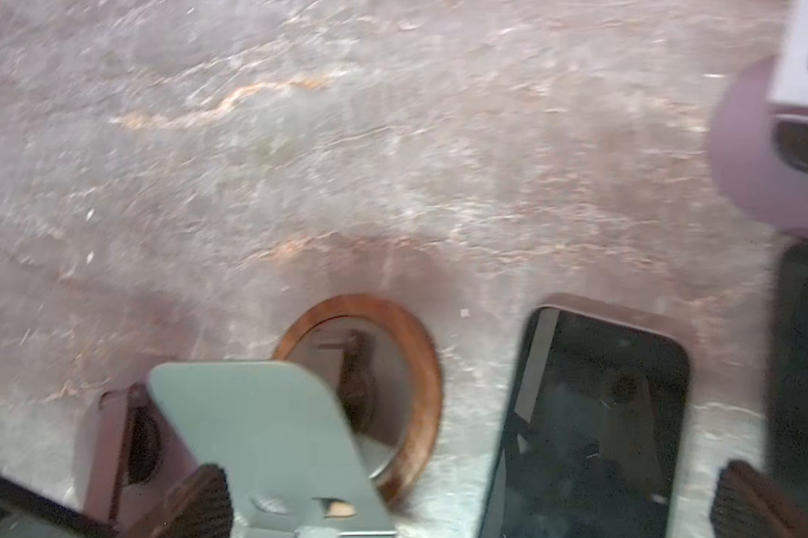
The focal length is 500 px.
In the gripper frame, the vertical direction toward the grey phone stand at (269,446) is down.
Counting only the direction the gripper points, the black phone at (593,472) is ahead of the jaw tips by 7.0 cm.
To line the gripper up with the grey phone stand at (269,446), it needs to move 6.7 cm left.
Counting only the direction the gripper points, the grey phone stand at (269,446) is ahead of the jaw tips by 6.2 cm.
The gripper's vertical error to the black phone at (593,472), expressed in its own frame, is 8.7 cm down.
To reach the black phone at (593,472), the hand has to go right.
